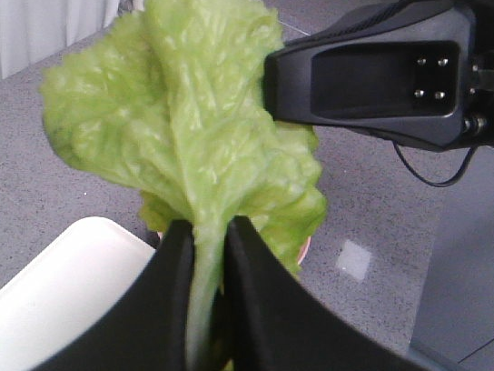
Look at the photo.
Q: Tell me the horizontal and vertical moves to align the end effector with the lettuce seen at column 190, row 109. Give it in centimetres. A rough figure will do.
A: 0 centimetres left and 3 centimetres up in the gripper frame.
